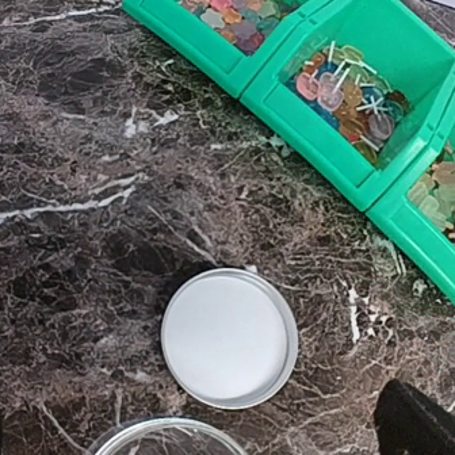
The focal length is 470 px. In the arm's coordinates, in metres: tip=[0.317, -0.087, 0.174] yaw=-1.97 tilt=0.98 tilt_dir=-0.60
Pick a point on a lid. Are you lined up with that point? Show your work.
Lid: at (228, 328)
Where the gripper would land if it went straight down: (107, 422)
Gap right in the picture: about 0.070 m
Gap up in the picture: about 0.056 m
Picture right, in the arm's axes = (cos(yaw), sin(yaw)) = (cos(-1.97), sin(-1.97)) = (-0.389, -0.921)
Picture up, in the arm's axes = (-sin(yaw), cos(yaw)) = (0.921, -0.389)
Move = gap right * picture right + gap up * picture up = 0.070 * (-0.389, -0.921) + 0.056 * (0.921, -0.389) = (0.024, -0.086) m
Goal = tip + move = (0.317, -0.087) + (0.024, -0.086) = (0.341, -0.173) m
Distance to move = sqrt(0.024^2 + (-0.086)^2) = 0.089 m
Lined up (within 0.02 m)? 0.089 >= 0.02, so no
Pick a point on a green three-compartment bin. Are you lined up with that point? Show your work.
Green three-compartment bin: at (345, 7)
Where the gripper would land if it went straight down: (107, 422)
Gap right in the picture: about 0.158 m
Gap up in the picture: about 0.285 m
Picture right, in the arm's axes = (cos(yaw), sin(yaw)) = (cos(-1.97), sin(-1.97)) = (-0.389, -0.921)
Picture up, in the arm's axes = (-sin(yaw), cos(yaw)) = (0.921, -0.389)
Move = gap right * picture right + gap up * picture up = 0.158 * (-0.389, -0.921) + 0.285 * (0.921, -0.389) = (0.201, -0.256) m
Goal = tip + move = (0.317, -0.087) + (0.201, -0.256) = (0.518, -0.343) m
Distance to move = sqrt(0.201^2 + (-0.256)^2) = 0.325 m
Lined up (within 0.02 m)? 0.325 >= 0.02, so no
